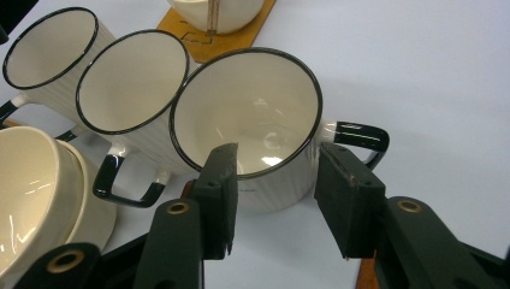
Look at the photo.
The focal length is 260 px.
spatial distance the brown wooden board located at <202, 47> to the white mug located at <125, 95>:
4.8 inches.
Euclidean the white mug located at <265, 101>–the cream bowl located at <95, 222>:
6.2 inches.
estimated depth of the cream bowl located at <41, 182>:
8.9 inches.
